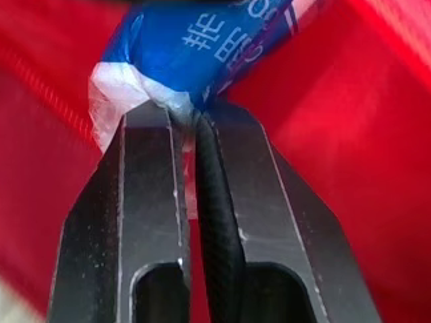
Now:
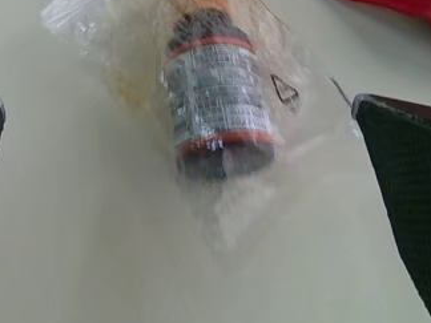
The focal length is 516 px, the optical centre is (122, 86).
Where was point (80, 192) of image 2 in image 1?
out of view
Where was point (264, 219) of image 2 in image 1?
out of view
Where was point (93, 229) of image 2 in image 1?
out of view
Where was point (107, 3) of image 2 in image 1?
out of view
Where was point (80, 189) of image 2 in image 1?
out of view
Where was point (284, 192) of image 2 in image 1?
out of view
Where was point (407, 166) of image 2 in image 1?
on the gripper
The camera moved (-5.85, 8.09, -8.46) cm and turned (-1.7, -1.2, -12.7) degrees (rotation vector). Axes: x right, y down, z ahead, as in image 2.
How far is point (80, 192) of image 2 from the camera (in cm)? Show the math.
Same point in image 1: out of view, so can't triangulate
Depth ≈ 14.7 cm
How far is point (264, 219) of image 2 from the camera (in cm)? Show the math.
Same point in image 1: out of view, so can't triangulate
Depth ≈ 14.3 cm
